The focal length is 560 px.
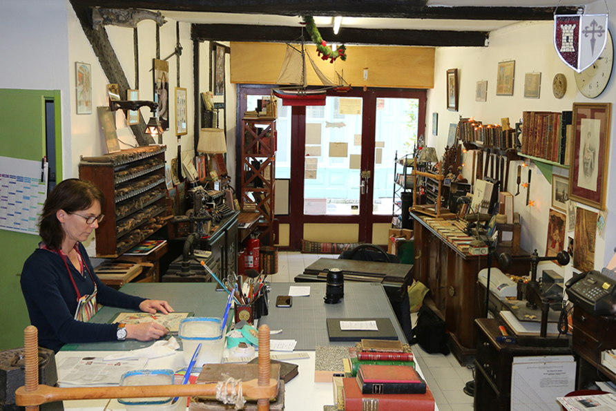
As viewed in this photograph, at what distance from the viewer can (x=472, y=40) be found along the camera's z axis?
6891 millimetres

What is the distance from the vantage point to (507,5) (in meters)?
4.09

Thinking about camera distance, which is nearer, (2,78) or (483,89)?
(2,78)

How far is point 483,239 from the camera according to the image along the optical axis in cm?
529

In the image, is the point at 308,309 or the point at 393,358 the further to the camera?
the point at 308,309

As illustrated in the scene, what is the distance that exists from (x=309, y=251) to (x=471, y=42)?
4144mm

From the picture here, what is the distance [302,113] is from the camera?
913cm

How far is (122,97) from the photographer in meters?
4.82

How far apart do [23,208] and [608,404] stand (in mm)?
3762

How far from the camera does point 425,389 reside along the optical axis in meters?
2.11

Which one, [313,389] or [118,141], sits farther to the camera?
[118,141]

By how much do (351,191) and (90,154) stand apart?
5731mm

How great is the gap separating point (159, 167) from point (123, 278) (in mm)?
1422

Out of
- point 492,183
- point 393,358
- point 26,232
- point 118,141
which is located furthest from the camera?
point 492,183

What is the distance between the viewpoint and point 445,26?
6.70m

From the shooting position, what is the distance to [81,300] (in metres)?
2.85

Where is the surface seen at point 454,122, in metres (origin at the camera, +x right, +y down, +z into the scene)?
(2.04, -1.15, 7.84)

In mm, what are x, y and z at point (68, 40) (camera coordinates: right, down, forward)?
(-1631, -1121, 3838)

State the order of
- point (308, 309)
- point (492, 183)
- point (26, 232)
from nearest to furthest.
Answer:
point (308, 309)
point (26, 232)
point (492, 183)

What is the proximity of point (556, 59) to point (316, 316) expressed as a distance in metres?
3.41

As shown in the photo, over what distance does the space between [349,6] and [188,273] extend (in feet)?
8.05

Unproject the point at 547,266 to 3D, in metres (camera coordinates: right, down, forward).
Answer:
(2.18, 0.56, 5.15)

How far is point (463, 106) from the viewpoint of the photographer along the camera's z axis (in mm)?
7547
